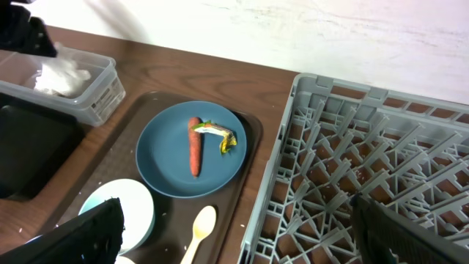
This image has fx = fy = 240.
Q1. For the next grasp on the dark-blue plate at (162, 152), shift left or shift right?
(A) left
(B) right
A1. A

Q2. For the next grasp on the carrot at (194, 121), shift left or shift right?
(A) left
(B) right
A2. A

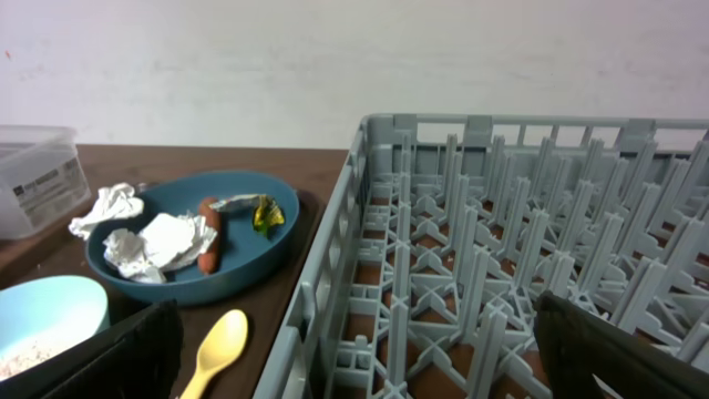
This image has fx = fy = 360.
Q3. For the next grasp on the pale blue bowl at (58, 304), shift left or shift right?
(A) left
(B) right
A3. A

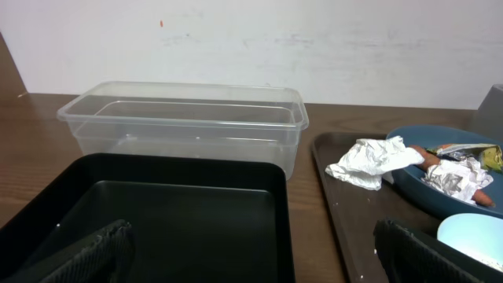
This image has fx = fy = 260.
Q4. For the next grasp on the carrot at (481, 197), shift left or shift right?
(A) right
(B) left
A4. A

